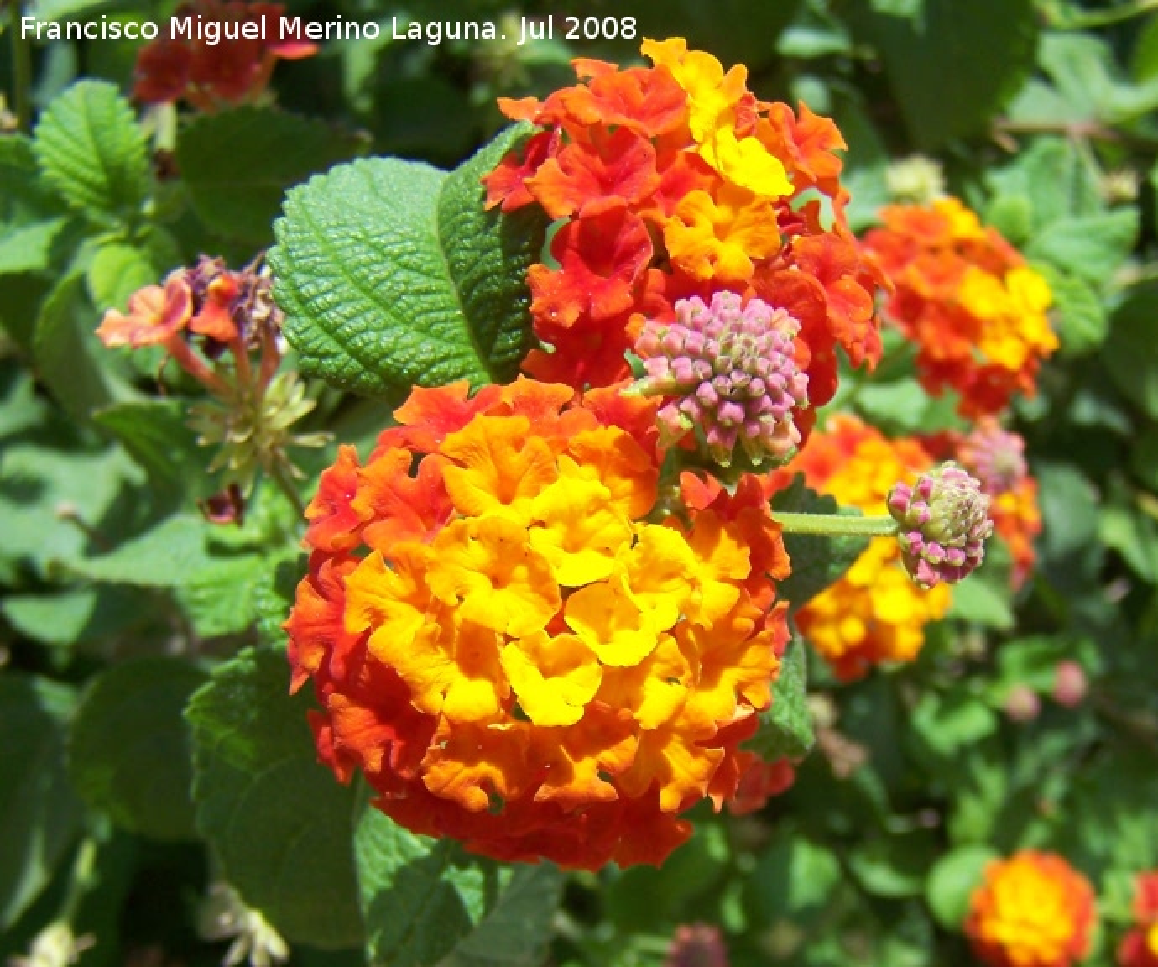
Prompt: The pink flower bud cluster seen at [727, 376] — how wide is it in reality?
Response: Edge to edge, the pink flower bud cluster seen at [727, 376] spans 1.3 centimetres.

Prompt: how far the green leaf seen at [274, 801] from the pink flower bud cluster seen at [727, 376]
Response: The 3D distance between the green leaf seen at [274, 801] and the pink flower bud cluster seen at [727, 376] comes to 6.1 centimetres.

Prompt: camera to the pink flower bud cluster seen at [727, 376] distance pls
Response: From where the picture was taken, the pink flower bud cluster seen at [727, 376] is about 12.6 centimetres away.

